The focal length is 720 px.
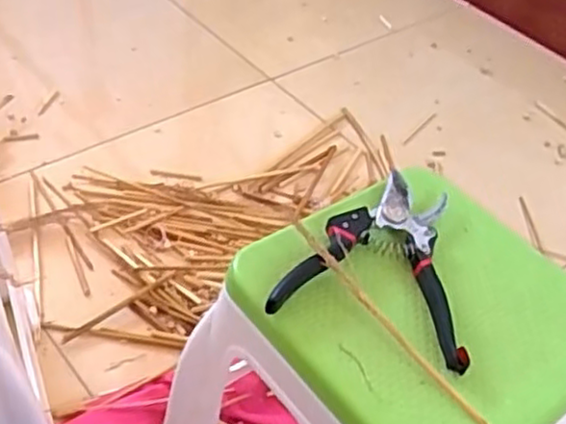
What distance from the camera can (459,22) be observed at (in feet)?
4.914

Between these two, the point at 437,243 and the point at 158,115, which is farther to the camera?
the point at 158,115

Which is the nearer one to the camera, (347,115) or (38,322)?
(38,322)

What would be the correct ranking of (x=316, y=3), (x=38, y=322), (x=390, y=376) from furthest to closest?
(x=316, y=3)
(x=38, y=322)
(x=390, y=376)

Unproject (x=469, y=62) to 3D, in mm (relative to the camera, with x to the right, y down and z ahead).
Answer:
(361, -291, 1410)

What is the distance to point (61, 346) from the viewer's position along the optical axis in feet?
2.815

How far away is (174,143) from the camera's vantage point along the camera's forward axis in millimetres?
1147

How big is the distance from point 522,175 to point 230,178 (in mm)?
487

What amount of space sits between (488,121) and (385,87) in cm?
19.3

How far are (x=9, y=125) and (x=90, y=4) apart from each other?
45.6 centimetres

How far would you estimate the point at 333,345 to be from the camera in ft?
1.660

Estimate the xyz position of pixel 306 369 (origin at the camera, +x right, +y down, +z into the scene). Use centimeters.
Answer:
(1.6, 11.1, 50.5)

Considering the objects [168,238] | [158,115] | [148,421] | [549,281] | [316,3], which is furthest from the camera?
[316,3]

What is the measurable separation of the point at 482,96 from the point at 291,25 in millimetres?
410

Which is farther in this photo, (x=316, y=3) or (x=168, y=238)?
(x=316, y=3)

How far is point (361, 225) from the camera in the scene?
57.4 cm

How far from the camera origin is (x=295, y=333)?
1.684 ft

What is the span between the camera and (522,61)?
4.698 feet

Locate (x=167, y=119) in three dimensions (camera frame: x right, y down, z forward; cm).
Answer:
(-19.0, -15.2, 117.9)

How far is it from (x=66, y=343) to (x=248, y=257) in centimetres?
40.3

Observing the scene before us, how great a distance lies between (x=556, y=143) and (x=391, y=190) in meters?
0.770

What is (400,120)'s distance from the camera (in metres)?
1.258

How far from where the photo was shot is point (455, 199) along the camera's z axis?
2.059 ft
